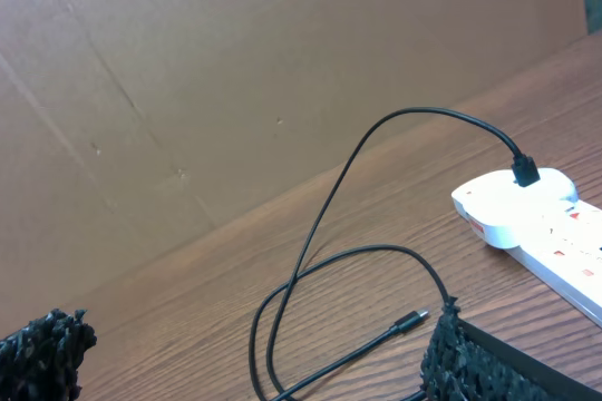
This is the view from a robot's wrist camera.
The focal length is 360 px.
Depth-wise, along the approach, the black plug at <525, 170> lies in front of the fingers by 183 millimeters.
In the left-right direction, the black plug at <525, 170> is displaced from the claw by 199 millimeters to the right.
